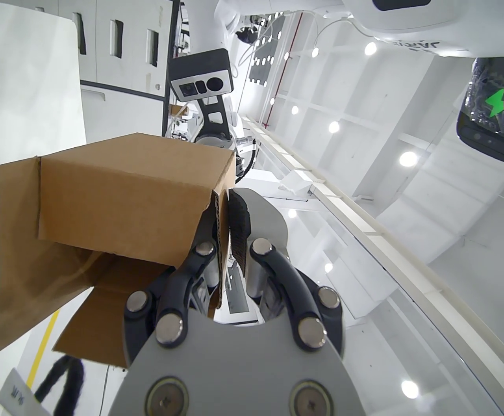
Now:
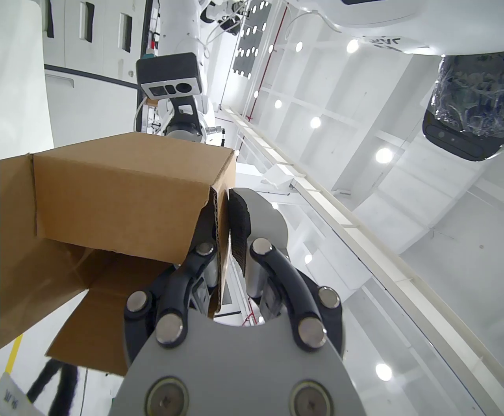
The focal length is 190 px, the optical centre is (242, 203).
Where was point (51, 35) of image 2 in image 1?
[83, 52]
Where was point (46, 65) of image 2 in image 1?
[81, 81]
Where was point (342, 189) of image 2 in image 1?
[364, 195]
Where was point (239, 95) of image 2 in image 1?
[256, 103]
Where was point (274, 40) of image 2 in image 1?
[289, 48]
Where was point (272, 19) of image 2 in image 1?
[287, 28]
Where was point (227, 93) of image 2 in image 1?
[244, 102]
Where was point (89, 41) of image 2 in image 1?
[119, 57]
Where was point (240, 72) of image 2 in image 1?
[256, 81]
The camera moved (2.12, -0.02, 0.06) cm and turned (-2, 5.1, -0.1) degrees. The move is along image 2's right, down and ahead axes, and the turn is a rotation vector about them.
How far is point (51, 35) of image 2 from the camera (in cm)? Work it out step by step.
Same point in image 1: (83, 52)
Lens distortion: too large to triangulate
Depth: about 58.8 cm
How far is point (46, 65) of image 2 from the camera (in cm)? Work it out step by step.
Same point in image 1: (81, 81)
Lens distortion: too large to triangulate
Depth: about 63.3 cm
